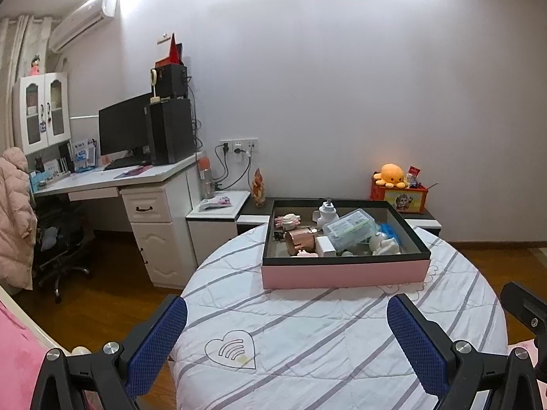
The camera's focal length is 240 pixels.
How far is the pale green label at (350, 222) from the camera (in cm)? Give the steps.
Real span ≈ 7.6 cm
Edges: (330, 231), (367, 216)
Apparent span = √((367 - 330)² + (231 - 216)²) = 40 px
Distance from the camera = focal length × real span / apparent span = 240 × 7.6 / 40 = 45.6 cm
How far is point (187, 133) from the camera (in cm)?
131.6
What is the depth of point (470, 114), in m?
1.19
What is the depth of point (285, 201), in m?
0.56
